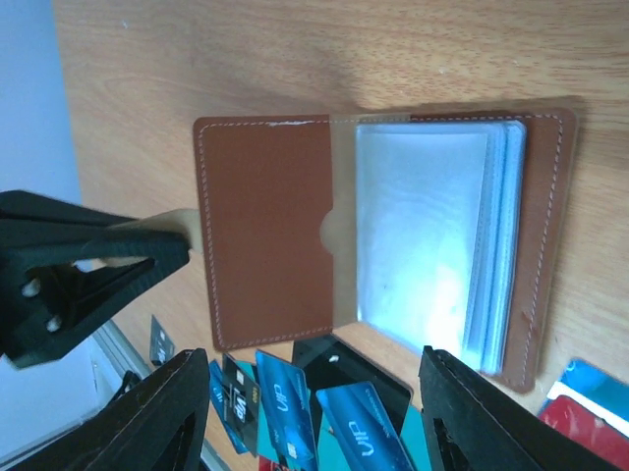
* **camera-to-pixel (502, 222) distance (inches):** 5.3
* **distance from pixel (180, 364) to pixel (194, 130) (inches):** 3.7
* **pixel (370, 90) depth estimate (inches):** 6.7
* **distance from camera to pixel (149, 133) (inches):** 13.2
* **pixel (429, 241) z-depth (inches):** 6.1
